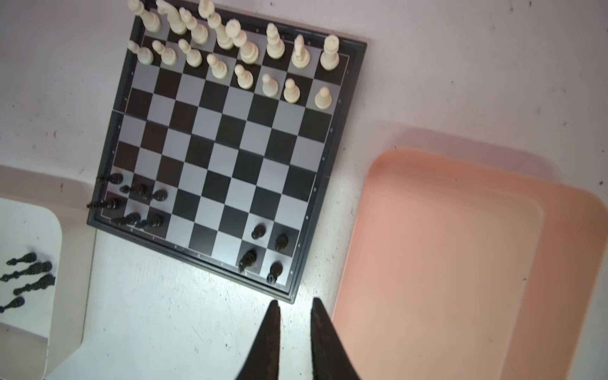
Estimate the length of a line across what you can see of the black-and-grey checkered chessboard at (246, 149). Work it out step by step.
Real span ~ 24.5 cm
Edges: (112, 111), (329, 173)
Span in the image = sqrt((329 - 112)**2 + (173 - 111)**2) = 226 px
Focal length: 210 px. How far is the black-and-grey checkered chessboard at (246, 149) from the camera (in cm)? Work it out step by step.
Depth = focal length * real span / span in the image = 210 * 24.5 / 226 = 22.8 cm
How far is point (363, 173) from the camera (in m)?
0.22
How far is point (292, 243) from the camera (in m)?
0.21
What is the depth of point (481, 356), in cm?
21.0
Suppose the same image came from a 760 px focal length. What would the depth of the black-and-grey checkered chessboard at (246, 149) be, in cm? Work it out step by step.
Depth = focal length * real span / span in the image = 760 * 24.5 / 226 = 82.4 cm
